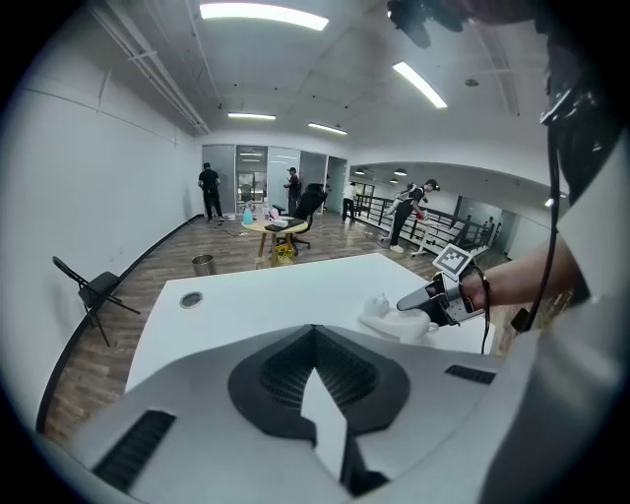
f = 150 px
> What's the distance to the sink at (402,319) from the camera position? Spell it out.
twenty-seven centimetres
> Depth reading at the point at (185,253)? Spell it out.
two hundred two centimetres
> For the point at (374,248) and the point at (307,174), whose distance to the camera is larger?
the point at (307,174)
